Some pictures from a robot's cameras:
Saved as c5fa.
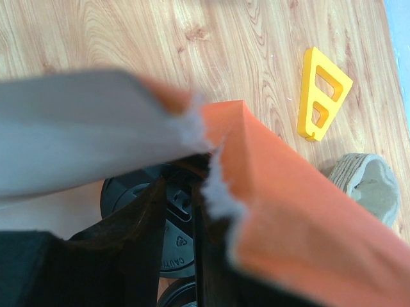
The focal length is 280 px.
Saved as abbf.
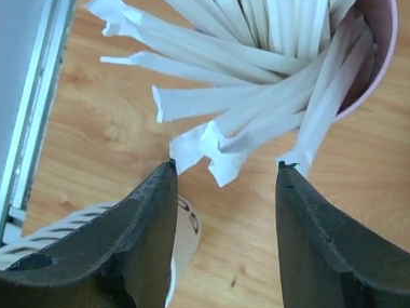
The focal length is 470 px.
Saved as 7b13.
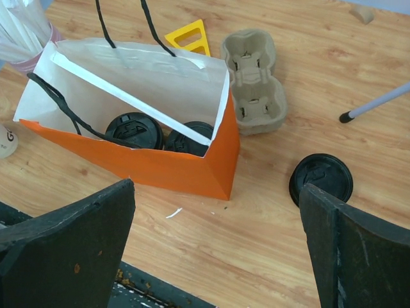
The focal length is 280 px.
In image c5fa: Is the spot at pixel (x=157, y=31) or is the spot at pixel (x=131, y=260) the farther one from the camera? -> the spot at pixel (x=157, y=31)
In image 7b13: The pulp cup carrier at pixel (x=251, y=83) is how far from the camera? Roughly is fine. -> 50 cm
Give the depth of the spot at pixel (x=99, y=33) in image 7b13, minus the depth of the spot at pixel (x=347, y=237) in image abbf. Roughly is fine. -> 61 cm
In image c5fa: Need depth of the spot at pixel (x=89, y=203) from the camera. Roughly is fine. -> 26 cm
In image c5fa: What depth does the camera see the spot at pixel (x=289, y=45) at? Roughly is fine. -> 40 cm
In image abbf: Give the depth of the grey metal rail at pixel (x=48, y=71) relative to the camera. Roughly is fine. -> 46 cm
